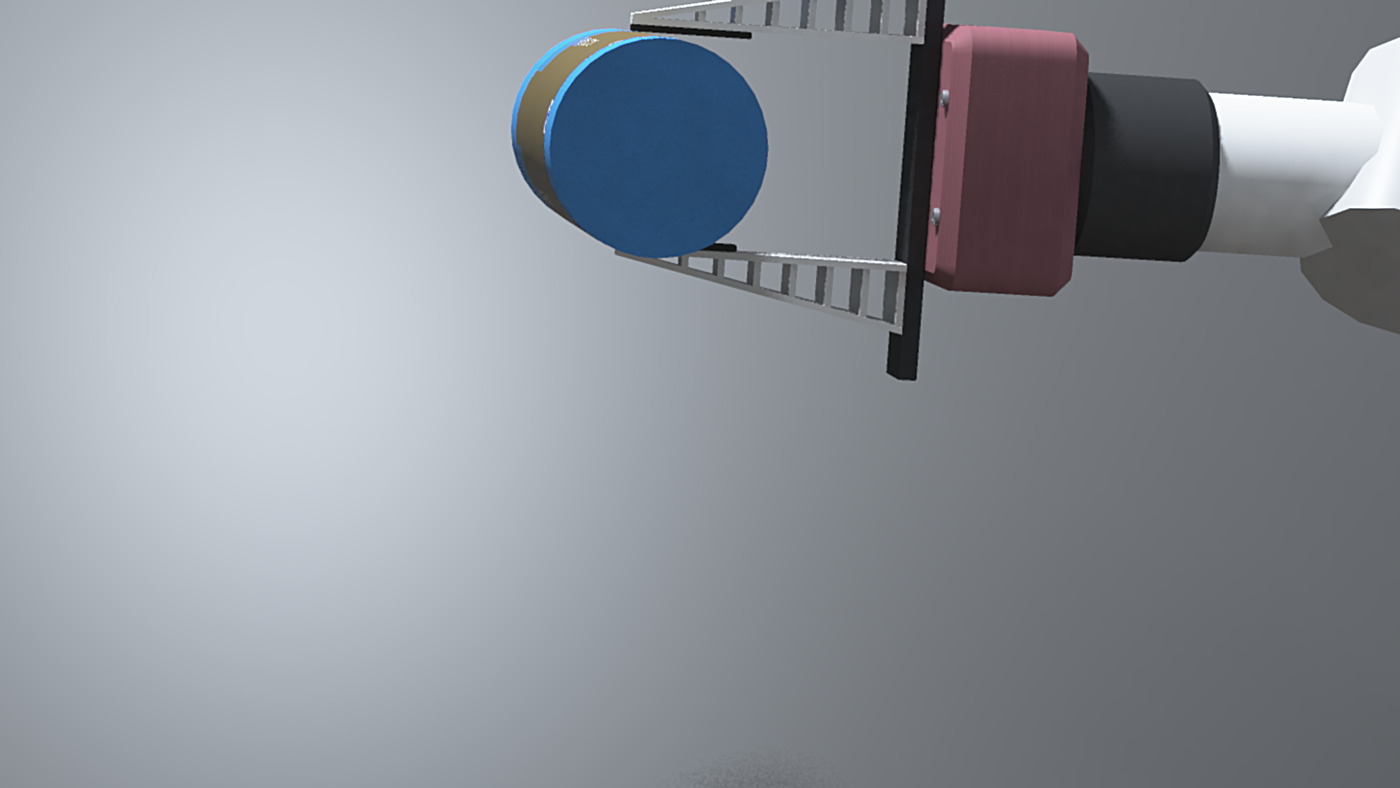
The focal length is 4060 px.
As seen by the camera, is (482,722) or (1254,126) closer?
(1254,126)

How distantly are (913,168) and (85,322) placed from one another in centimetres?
37.4

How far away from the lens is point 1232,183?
3.859 ft

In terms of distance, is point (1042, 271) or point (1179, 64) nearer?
point (1042, 271)

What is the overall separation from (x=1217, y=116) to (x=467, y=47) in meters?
0.40

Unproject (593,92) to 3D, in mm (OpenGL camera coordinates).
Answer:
(-29, 81, -1090)

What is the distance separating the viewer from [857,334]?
1431 millimetres

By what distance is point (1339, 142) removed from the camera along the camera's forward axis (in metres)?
1.18

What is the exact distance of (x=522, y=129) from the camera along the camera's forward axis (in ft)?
3.82

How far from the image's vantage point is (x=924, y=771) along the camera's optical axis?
1339mm

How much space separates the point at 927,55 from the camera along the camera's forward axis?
1.18 m

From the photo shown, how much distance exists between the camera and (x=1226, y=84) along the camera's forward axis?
1494 mm

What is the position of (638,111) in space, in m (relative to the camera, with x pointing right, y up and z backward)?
(-0.017, 0.076, -1.092)

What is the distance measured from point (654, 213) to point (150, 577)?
34.3 cm

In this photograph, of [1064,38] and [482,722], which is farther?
[482,722]

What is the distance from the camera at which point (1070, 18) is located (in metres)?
1.51

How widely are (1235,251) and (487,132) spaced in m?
0.37
